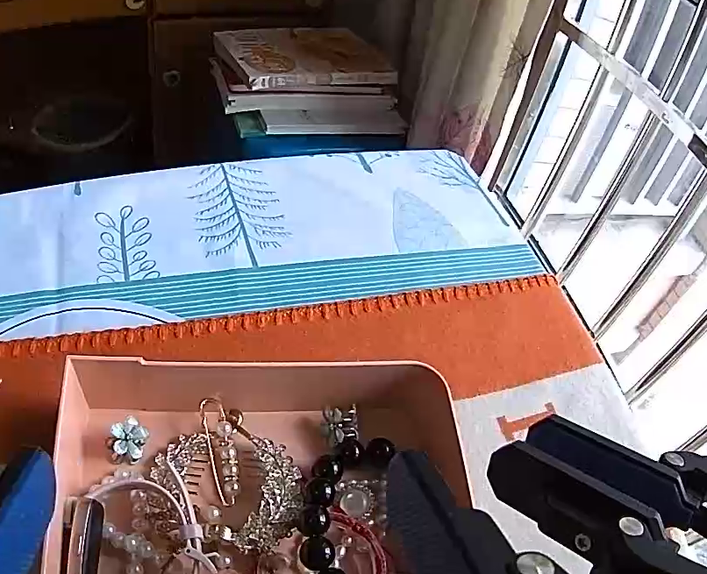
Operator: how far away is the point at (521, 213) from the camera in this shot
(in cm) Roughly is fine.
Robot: approx. 98 centimetres
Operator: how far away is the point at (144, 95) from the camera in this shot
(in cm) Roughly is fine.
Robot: approx. 117 centimetres
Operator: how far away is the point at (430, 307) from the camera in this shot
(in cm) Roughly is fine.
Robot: approx. 34 centimetres
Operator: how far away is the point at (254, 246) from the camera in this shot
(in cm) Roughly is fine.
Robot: approx. 35 centimetres
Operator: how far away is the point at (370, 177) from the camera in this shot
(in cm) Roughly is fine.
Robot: approx. 42 centimetres
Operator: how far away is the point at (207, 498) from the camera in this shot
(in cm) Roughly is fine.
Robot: approx. 23 centimetres
